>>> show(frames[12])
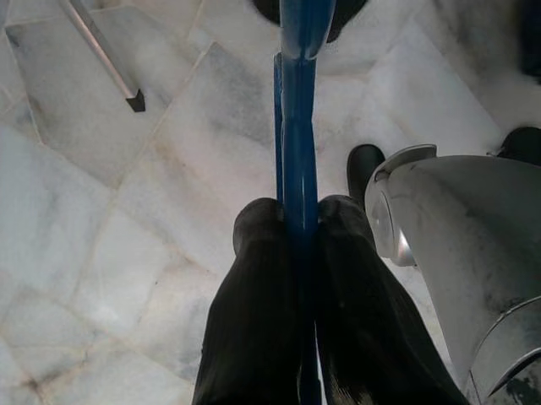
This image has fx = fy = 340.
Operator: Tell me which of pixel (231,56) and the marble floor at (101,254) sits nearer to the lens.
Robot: pixel (231,56)
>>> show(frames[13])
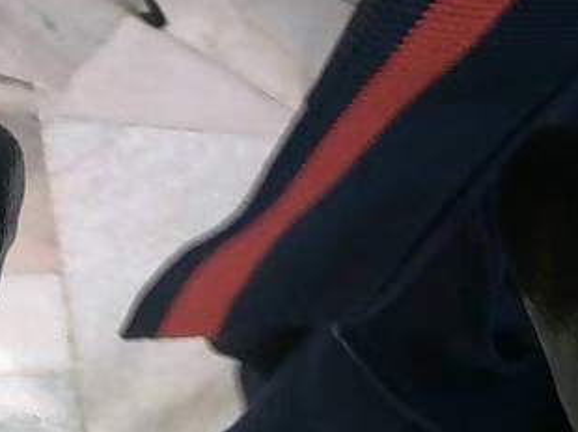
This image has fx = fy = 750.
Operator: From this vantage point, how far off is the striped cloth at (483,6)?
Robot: roughly 3.3 in
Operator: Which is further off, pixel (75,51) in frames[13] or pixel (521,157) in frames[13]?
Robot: pixel (75,51) in frames[13]
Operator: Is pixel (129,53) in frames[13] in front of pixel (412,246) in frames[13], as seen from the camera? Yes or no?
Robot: no
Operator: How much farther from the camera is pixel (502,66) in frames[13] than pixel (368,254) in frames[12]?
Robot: 0.9 in
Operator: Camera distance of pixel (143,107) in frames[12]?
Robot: roughly 23.4 in
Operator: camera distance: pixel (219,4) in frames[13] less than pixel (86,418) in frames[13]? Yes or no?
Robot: no
